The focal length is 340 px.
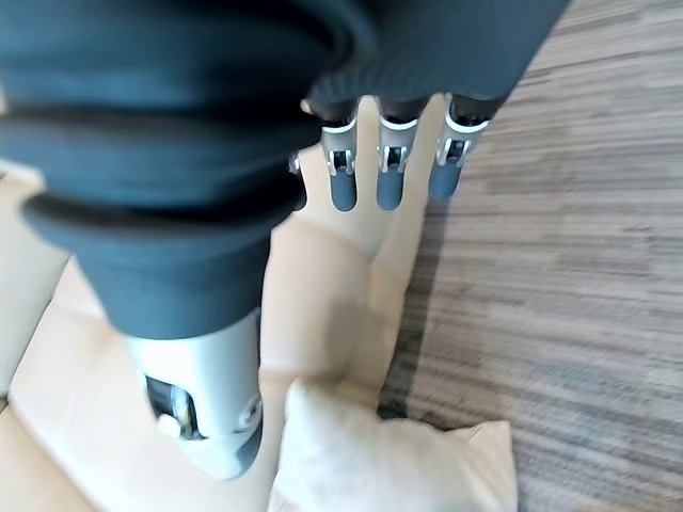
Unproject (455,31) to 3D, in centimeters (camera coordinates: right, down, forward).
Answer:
(2.3, -4.3, 6.1)

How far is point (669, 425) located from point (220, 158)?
653mm

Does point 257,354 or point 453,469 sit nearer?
point 257,354

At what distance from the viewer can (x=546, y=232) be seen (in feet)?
1.989

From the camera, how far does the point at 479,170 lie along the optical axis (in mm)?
720

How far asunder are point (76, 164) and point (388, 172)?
0.425 feet

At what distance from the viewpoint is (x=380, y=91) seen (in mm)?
74

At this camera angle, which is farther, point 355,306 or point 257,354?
point 355,306

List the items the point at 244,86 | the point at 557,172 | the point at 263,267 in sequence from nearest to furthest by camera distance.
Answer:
the point at 244,86 → the point at 263,267 → the point at 557,172

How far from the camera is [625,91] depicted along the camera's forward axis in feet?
2.087

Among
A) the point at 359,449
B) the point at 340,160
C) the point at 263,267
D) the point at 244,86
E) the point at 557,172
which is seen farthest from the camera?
the point at 557,172

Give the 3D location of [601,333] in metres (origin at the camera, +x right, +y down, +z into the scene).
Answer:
(0.423, 0.096, 0.513)

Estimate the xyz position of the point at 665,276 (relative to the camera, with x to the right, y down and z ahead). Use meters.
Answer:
(0.513, 0.010, 0.501)

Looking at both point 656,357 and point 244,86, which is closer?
point 244,86

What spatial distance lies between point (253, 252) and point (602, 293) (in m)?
0.653

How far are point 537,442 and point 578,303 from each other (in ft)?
0.746

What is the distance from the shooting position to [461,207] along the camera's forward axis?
70.6 cm

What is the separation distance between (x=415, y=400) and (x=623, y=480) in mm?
290

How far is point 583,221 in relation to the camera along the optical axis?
586 millimetres

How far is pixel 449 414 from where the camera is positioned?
22.31 inches

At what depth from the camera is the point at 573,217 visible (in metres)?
0.596

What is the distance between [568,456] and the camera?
0.475 meters

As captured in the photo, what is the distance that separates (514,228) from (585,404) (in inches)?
12.32
